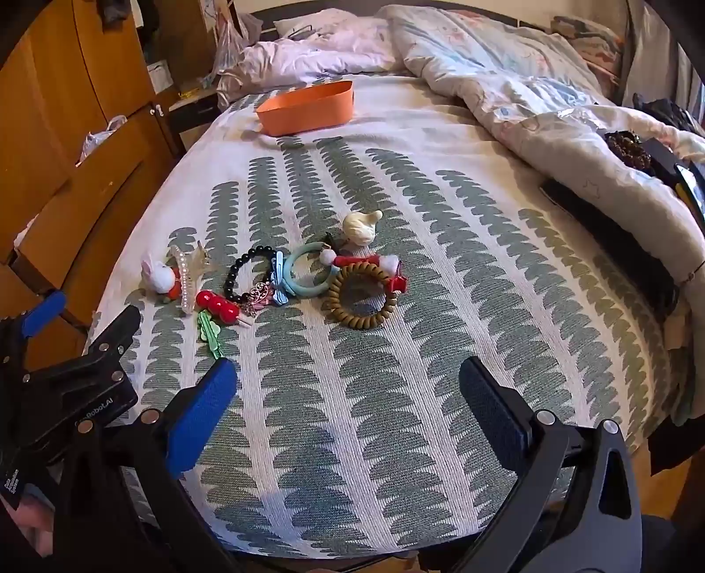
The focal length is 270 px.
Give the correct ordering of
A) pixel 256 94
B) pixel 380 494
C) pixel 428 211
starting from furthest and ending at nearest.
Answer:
pixel 256 94 → pixel 428 211 → pixel 380 494

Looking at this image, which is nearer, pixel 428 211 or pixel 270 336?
pixel 270 336

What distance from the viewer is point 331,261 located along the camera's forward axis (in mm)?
237

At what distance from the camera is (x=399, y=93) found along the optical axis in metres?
0.60

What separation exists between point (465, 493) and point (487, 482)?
1.8 cm

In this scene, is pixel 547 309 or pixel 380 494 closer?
pixel 380 494

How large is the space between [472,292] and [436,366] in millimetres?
76

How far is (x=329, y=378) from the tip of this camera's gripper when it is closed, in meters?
0.08

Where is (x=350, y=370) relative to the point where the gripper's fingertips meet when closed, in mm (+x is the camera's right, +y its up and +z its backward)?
(1, -30, -73)

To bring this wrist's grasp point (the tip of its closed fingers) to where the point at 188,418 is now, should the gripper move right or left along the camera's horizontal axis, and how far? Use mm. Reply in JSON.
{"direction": "left", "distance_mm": 51}

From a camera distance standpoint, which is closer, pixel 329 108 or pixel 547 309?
pixel 547 309

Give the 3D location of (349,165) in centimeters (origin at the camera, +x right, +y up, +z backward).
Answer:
(0.2, 16.8, -36.6)

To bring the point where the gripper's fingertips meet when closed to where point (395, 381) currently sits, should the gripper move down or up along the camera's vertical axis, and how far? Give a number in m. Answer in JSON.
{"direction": "down", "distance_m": 0.037}

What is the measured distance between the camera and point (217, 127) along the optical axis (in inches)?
23.59

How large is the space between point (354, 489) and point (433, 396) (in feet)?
0.29

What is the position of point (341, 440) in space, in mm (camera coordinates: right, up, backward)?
(-5, -110, -169)

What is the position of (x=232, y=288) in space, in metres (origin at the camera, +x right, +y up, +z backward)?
(-0.122, -0.006, -0.272)

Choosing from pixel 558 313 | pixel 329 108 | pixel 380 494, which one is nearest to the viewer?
pixel 380 494

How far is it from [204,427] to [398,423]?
14.0 centimetres

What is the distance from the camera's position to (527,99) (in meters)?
0.36

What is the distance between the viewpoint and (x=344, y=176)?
0.36 metres

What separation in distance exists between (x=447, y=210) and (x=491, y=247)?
0.222 feet

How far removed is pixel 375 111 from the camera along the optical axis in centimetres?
50.5

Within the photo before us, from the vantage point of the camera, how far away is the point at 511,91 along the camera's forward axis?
0.39 meters

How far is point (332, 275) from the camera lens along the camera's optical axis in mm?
250

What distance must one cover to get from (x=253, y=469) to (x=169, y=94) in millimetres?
2019

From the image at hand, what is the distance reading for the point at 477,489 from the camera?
13.6 centimetres
